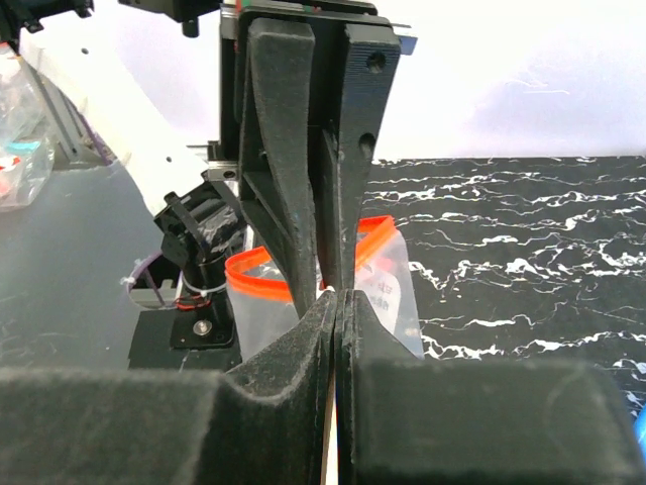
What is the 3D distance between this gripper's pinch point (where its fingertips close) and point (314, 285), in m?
0.041

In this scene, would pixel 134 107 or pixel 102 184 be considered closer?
pixel 134 107

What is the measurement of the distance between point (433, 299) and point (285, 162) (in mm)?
413

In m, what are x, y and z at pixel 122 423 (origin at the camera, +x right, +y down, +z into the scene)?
(-0.015, 0.014, 0.034)

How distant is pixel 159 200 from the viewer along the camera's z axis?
44.9 cm

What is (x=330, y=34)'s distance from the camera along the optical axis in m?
0.167

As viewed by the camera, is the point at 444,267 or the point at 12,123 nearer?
the point at 444,267

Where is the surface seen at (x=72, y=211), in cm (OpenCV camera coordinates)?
(-36.2, -4.4, 66.7)

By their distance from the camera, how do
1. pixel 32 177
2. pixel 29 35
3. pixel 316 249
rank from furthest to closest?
pixel 32 177, pixel 29 35, pixel 316 249

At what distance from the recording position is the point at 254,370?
3.18 inches

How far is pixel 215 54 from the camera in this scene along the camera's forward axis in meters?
0.669

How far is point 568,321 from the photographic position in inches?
20.25

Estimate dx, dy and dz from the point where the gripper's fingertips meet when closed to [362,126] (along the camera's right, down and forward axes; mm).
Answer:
(11, -66, 30)

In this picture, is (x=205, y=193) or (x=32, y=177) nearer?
(x=205, y=193)

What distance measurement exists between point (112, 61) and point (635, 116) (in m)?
0.830

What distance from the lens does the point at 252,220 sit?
0.220 meters

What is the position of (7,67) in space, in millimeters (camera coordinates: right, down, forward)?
(-501, -280, 745)

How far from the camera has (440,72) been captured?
68.4 centimetres

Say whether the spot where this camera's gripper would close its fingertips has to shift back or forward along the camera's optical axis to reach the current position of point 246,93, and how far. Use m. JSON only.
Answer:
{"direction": "forward", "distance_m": 0.025}

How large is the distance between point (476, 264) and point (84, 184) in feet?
1.981

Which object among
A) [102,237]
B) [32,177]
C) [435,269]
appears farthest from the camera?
[32,177]

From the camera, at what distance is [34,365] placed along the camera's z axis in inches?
19.35

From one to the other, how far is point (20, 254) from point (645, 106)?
1.015m

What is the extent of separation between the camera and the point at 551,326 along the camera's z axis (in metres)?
0.510

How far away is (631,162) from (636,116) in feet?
0.268

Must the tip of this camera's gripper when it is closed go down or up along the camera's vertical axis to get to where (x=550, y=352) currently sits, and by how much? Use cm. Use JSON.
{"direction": "down", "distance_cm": 10.9}

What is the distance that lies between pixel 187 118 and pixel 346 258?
0.640 meters
